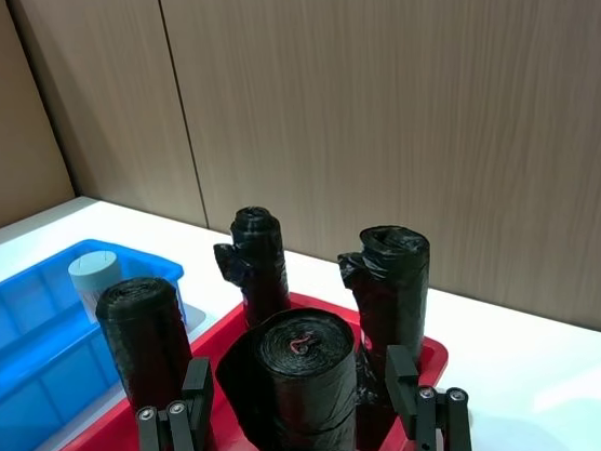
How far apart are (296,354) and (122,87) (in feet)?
2.047

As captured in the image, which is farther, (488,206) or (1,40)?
(1,40)

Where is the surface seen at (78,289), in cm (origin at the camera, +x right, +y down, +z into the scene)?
(-23.4, 6.7, 43.9)

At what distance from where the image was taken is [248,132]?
559 millimetres

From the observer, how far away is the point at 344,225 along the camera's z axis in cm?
53.0

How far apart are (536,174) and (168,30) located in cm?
47.9

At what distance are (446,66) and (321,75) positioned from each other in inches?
5.28

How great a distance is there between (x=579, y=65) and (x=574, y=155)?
71 mm

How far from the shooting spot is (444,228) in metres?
0.454

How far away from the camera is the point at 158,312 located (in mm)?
233

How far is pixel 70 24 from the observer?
67.5 cm

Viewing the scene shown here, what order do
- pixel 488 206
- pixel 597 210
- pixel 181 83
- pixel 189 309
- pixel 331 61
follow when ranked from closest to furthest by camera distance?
1. pixel 597 210
2. pixel 488 206
3. pixel 331 61
4. pixel 189 309
5. pixel 181 83

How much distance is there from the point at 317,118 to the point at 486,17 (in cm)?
19.7

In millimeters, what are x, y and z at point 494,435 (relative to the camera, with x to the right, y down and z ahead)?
(146, 158, 320)

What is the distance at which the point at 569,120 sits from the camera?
35.0cm

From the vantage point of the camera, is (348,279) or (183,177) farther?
(183,177)

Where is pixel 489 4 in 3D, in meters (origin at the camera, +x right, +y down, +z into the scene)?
(0.153, -0.178, 0.348)

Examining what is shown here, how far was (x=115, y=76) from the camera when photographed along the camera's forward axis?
2.190 feet

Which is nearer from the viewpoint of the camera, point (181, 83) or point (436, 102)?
point (436, 102)

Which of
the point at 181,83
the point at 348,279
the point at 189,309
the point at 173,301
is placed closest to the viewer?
the point at 173,301

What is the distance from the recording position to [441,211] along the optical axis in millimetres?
448

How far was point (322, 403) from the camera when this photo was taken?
0.584ft

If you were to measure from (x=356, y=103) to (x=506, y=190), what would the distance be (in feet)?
0.567
